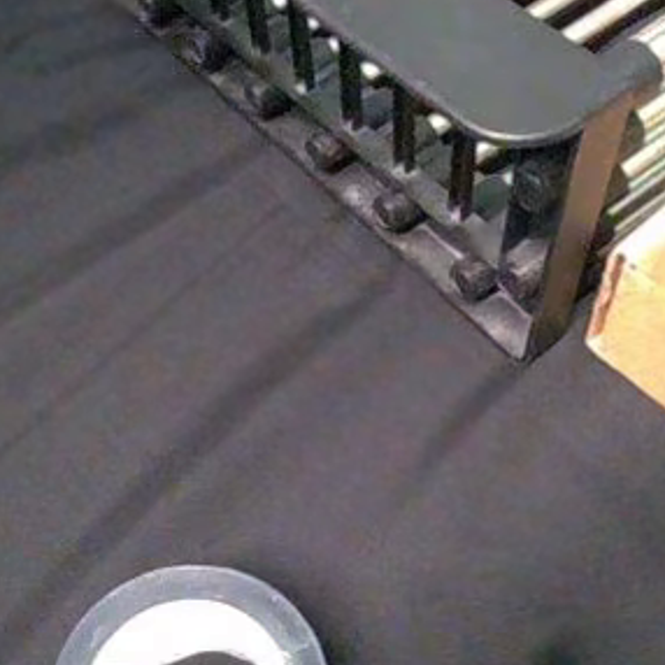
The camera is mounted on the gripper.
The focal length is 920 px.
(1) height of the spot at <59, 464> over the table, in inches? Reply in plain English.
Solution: It's 0 in up.
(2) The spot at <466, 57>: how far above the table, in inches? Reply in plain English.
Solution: Its height is 3 in.
